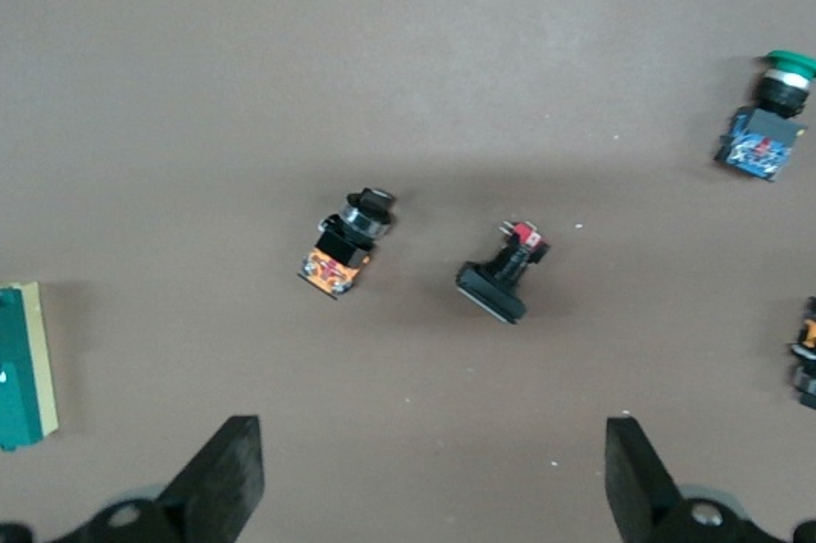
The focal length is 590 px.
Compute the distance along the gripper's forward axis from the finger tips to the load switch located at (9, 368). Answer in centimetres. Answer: The remaining forward travel before the fingers are even with the load switch located at (9, 368) is 25.6 cm.
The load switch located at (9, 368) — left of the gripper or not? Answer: Yes
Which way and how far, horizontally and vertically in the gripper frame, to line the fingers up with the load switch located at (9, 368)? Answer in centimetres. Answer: Aligning the claw with the load switch located at (9, 368) in the end effector's frame takes 32.1 cm left and 7.5 cm down.
